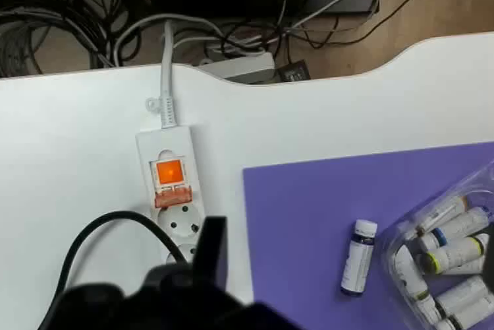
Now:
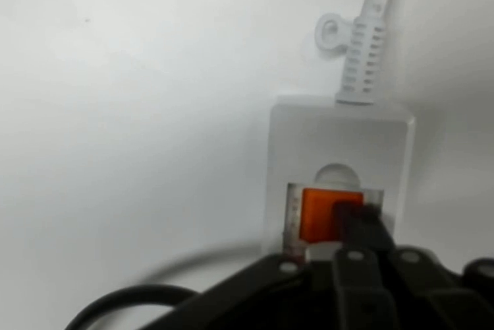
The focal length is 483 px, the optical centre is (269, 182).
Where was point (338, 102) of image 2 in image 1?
[162, 128]
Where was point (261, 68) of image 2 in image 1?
[128, 126]
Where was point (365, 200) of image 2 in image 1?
[186, 164]
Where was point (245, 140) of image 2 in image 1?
[131, 157]
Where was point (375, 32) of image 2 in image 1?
[167, 100]
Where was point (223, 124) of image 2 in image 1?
[119, 153]
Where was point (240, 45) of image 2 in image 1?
[116, 119]
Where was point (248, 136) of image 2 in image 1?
[131, 155]
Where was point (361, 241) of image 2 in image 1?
on the gripper
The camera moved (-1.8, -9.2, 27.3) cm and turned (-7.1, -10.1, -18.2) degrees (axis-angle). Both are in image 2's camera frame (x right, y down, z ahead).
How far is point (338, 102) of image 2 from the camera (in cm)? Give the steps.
In image 1: (162, 128)
Lens distortion: small
With the camera's turn undone = (162, 128) rotated by (7.1, 10.1, 18.2) degrees = (278, 51)
Disparity in x = 278 − 338 = -60 px
Pixels from centre = 278 − 269 = 9 px
Depth = (focal length × move right − pixels from centre × move ahead) ÷ disparity = (483 × (-1.8) − 9 × 27.3) ÷ (-60) = (-869.4 − 245.7) ÷ (-60) = -1115.1 ÷ (-60) = 18.6 cm
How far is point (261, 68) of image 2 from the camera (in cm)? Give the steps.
In image 1: (128, 126)
Lens distortion: small
With the camera's turn undone = (128, 126) rotated by (7.1, 10.1, 18.2) degrees = (246, 40)
Disparity in y = 40 − 68 = -28 px
Pixels from centre = 40 − 182 = -142 px
Depth = (focal length × move down − pixels from centre × move ahead) ÷ disparity = (483 × (-9.2) − (-142) × 27.3) ÷ (-28) = (-4443.6 − (-3876.6)) ÷ (-28) = -567 ÷ (-28) = 20.2 cm
